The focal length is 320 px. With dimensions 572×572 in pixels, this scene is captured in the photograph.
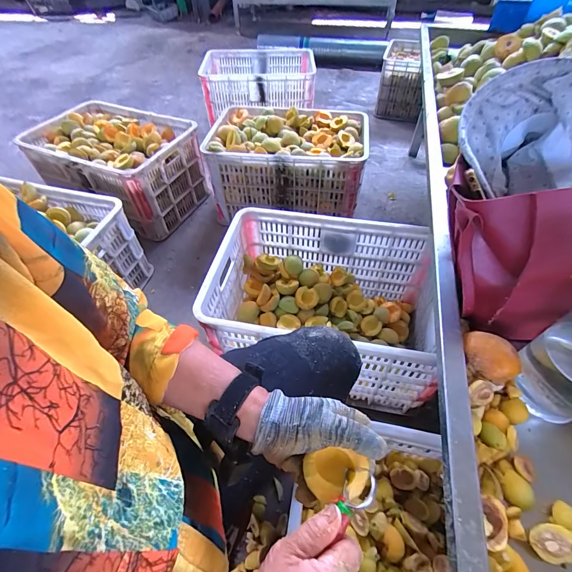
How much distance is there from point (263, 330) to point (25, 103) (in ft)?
7.184

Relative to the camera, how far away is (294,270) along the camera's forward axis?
87.7 cm

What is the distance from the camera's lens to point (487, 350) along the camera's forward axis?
39.2 centimetres

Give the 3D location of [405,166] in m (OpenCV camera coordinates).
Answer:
(0.565, -0.565, 1.505)

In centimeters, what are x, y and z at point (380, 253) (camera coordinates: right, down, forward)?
(25.1, -8.6, 84.4)

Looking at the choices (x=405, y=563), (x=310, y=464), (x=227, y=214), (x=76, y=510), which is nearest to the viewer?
(x=76, y=510)

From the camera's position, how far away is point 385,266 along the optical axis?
87.5cm

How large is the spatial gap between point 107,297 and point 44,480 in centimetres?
15.4

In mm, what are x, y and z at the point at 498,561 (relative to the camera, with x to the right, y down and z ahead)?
(196, 254, 293)

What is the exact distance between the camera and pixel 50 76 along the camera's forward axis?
1918 mm

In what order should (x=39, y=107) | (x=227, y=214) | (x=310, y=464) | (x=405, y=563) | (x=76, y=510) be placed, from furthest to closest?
1. (x=39, y=107)
2. (x=227, y=214)
3. (x=405, y=563)
4. (x=310, y=464)
5. (x=76, y=510)

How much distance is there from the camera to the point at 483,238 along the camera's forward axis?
38.4 centimetres

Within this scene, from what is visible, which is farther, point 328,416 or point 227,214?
point 227,214

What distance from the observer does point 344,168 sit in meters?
0.959

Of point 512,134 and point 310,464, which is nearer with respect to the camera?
point 310,464

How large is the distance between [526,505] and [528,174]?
401mm

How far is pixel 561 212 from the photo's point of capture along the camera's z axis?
349 mm

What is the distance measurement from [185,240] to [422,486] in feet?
3.262

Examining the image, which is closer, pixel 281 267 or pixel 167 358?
pixel 167 358

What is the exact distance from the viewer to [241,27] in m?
2.219

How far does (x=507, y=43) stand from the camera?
883 mm

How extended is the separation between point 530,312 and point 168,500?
466mm

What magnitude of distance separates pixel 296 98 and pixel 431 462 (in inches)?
56.75
